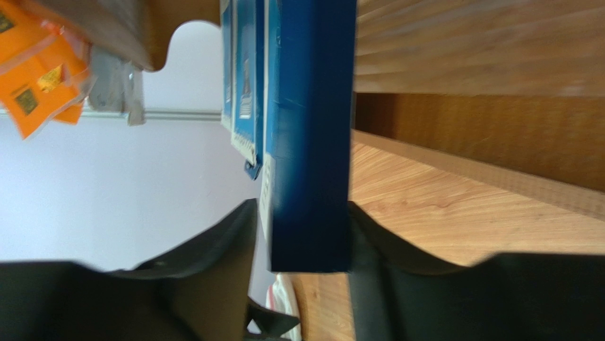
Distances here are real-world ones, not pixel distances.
How far does pixel 197,122 sit from pixel 487,255? No need to be exact. 98 cm
How far does pixel 90,235 sit from pixel 474,139? No need to be exact. 106 cm
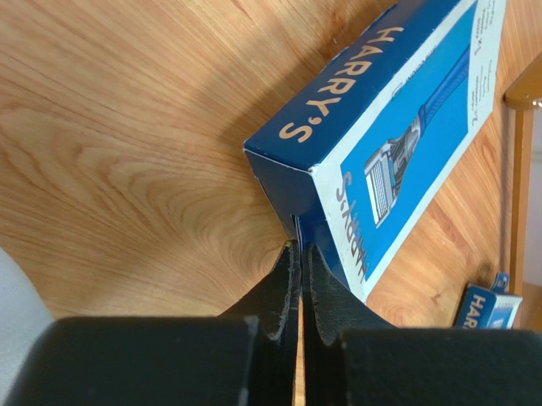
How far does pixel 486,301 sit from pixel 540,276? No need to be exact. 33 cm
How far does pixel 226,54 sit from pixel 373,123? No need to be exact. 7 cm
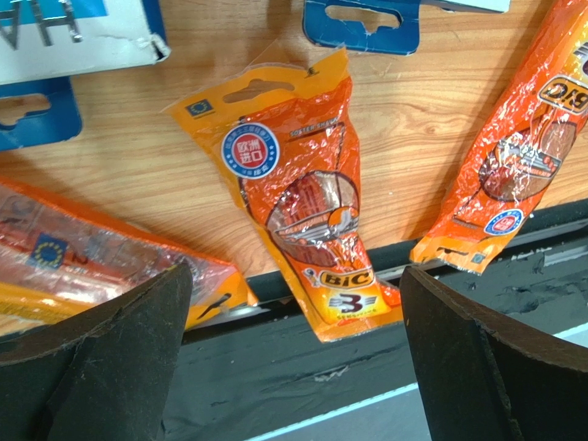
How far does pixel 480,92 sit from pixel 63,363? No need to be exact. 23 cm
How far does pixel 419,319 sit from pixel 495,52? No need to be exact. 16 cm
